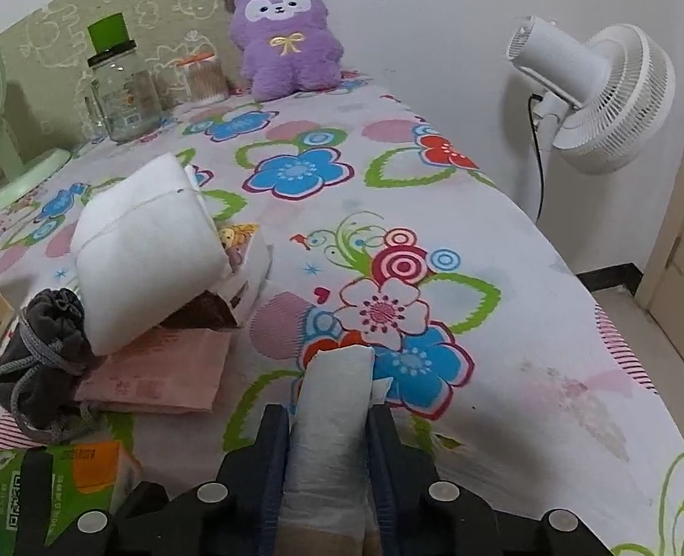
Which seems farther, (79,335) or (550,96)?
(550,96)

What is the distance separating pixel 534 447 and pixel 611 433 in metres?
0.032

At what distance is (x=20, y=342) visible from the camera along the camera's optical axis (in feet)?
0.414

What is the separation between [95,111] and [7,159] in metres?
0.178

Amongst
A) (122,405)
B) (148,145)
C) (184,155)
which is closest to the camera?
(122,405)

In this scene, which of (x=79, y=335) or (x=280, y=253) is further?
(x=280, y=253)

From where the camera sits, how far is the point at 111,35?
38.1 cm

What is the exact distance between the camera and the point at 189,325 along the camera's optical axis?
0.545 feet

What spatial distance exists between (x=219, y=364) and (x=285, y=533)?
7.8 cm

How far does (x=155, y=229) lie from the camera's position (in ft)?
0.491

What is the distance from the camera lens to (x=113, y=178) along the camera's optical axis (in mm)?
364

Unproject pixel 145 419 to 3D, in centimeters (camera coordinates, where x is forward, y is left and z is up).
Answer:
(13.8, 7.9, -5.6)

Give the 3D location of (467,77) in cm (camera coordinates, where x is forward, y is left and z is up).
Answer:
(63.5, -23.2, 37.2)

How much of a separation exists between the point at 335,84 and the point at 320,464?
1.598 ft

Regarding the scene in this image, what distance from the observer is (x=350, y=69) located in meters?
0.593

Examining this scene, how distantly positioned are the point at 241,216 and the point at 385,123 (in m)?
0.177

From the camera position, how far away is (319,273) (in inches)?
7.52

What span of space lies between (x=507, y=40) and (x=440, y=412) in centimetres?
73.1

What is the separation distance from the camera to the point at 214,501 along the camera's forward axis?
6.8cm

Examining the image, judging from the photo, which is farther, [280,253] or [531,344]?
[280,253]

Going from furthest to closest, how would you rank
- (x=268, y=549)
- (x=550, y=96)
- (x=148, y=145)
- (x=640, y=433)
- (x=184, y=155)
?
(x=550, y=96), (x=148, y=145), (x=184, y=155), (x=640, y=433), (x=268, y=549)

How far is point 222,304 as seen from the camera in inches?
6.34

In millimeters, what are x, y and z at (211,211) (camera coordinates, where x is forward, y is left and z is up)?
(257, 88, 46)
